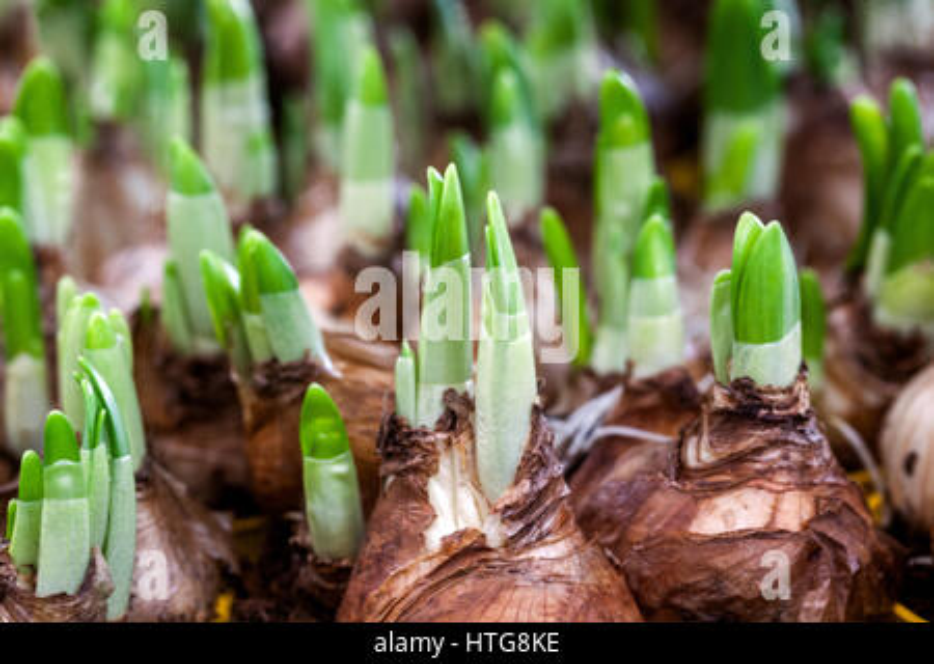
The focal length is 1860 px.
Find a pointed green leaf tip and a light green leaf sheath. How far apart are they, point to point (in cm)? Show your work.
Pointed green leaf tip: at (768, 289), depth ≈ 32.0 cm
Light green leaf sheath: at (503, 364), depth ≈ 31.7 cm
Gap in the image plane ≈ 4.8 cm
Depth gap = 32.0 - 31.7 = 0.3 cm
Total distance = √(gap in the image plane² + depth gap²) = √(4.8² + 0.3²) = 4.8 cm
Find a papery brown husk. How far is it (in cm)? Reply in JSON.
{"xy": [746, 519], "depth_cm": 33.2}
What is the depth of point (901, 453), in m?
0.376
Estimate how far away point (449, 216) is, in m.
0.317
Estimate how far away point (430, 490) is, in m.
0.329
